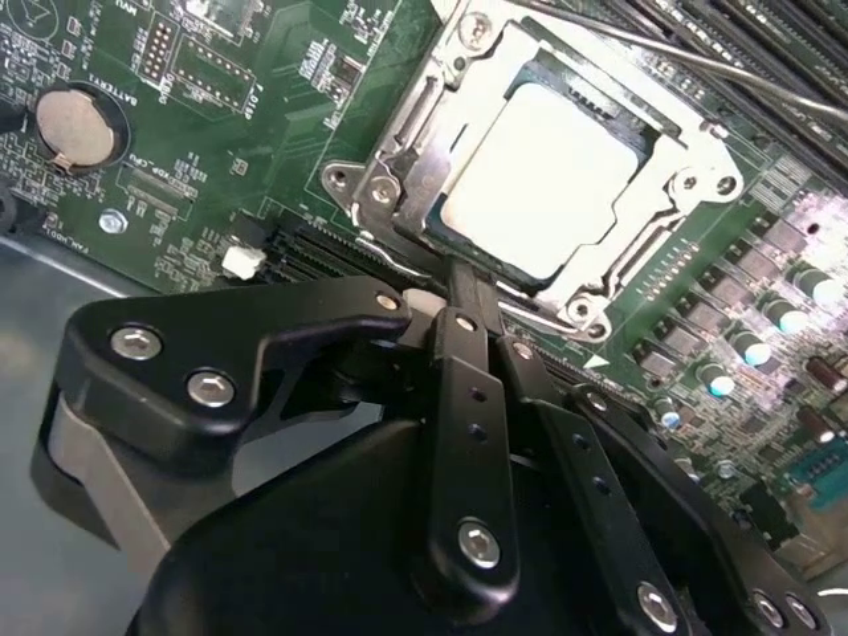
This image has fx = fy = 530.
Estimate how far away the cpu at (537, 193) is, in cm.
13.9
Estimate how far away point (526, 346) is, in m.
0.13
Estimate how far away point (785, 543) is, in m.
0.19
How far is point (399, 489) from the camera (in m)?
0.07
